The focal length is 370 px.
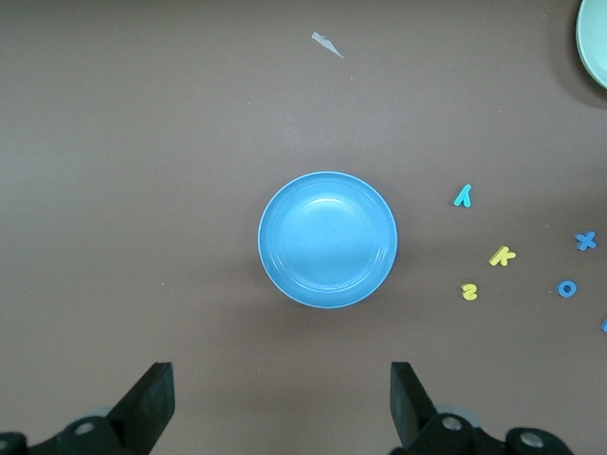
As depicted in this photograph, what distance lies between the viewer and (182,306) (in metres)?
0.573

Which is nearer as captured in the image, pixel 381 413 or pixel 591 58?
pixel 591 58

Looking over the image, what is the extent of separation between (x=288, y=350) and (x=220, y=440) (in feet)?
0.648

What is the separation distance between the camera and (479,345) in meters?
0.558

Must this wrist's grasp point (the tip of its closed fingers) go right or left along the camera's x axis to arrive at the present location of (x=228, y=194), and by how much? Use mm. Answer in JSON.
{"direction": "left", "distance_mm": 106}

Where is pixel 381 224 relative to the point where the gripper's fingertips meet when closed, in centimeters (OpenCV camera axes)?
(11.8, -7.3, 36.2)

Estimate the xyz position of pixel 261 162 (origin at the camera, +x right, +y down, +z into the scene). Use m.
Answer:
(-0.066, -0.101, 0.538)

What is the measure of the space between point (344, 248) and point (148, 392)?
1.415 ft

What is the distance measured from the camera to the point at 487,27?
1.637ft

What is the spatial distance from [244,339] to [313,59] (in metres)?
0.430

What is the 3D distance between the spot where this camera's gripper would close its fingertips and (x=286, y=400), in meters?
0.470

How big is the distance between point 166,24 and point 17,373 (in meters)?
0.604

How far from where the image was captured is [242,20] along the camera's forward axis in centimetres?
51.3

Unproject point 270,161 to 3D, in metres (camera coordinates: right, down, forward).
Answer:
(-0.052, -0.102, 0.537)

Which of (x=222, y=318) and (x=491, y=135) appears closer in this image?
(x=491, y=135)

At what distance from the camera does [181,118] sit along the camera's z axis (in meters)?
0.534

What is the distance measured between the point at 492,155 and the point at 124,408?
1.781 ft

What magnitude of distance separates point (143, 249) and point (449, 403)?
0.533 meters

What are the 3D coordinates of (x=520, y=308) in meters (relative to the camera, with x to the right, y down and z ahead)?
(0.321, 0.116, 0.547)

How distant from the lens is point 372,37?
1.666ft

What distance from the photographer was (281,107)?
0.526m

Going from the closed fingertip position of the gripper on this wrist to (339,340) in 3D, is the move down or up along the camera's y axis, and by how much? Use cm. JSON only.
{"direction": "down", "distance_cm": 10.7}

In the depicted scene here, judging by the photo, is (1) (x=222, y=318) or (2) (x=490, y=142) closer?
(2) (x=490, y=142)

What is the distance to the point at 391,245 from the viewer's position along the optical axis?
52.3 centimetres

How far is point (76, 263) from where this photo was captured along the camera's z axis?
0.572 m
